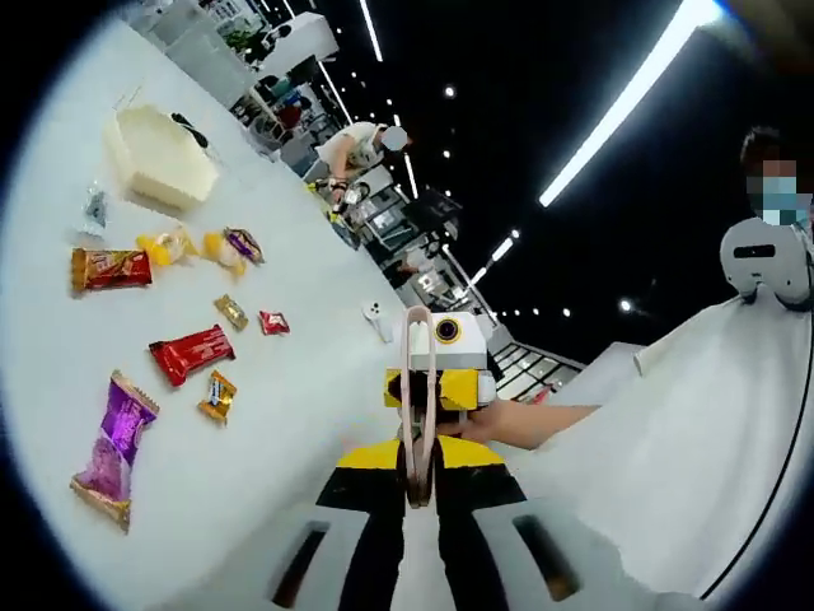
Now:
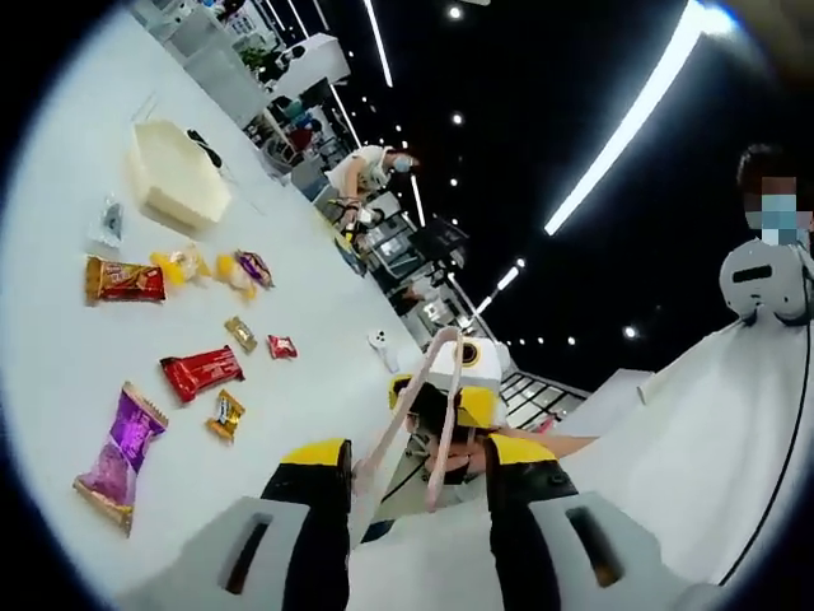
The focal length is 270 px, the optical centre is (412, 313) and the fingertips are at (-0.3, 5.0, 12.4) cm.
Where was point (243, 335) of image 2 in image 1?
[233, 313]
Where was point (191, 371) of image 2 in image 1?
[180, 353]
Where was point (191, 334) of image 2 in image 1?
[179, 315]
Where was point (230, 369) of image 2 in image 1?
[221, 349]
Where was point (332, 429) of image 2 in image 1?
[328, 406]
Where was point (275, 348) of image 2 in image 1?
[267, 324]
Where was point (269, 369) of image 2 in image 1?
[260, 346]
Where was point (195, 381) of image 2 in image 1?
[185, 363]
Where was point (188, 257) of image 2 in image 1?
[175, 238]
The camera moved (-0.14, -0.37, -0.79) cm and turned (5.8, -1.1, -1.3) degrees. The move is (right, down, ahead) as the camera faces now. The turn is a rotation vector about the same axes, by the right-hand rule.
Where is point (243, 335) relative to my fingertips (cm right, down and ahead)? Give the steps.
Match in image 1: (233, 313)
Lens distortion: too large to triangulate
Estimated depth ≈ 25.1 cm
Right of the camera ≈ -18.4 cm
Down from the camera ≈ 2.4 cm
From the fingertips = (right, down, depth) − fingertips = (-18.4, 2.4, 25.1) − (-0.3, 5.0, 12.4) = (-18.1, -2.6, 12.7) cm
Between the fingers? no
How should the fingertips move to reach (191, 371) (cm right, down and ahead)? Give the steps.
Match in image 1: (180, 353)
Lens distortion: too large to triangulate
Estimated depth ≈ 15.1 cm
Right of the camera ≈ -17.0 cm
Down from the camera ≈ 4.4 cm
From the fingertips = (right, down, depth) − fingertips = (-17.0, 4.4, 15.1) − (-0.3, 5.0, 12.4) = (-16.7, -0.6, 2.7) cm
Between the fingers? no
